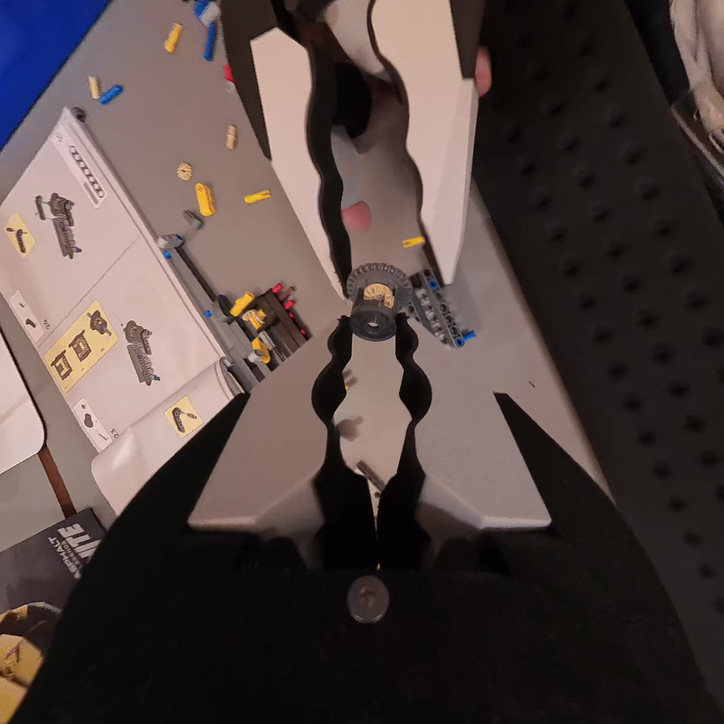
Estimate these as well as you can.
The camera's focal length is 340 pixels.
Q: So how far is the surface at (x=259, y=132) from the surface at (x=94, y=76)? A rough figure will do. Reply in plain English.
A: My estimate is 29 centimetres.
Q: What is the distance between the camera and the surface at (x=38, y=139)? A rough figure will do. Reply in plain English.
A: The camera is 33 centimetres from the surface at (x=38, y=139).
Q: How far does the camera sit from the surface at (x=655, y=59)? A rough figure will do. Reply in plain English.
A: Around 23 centimetres.
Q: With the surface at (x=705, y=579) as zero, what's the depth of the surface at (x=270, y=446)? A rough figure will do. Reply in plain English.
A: Close to -11 centimetres.
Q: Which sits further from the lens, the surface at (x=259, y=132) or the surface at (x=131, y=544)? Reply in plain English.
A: The surface at (x=259, y=132) is farther.
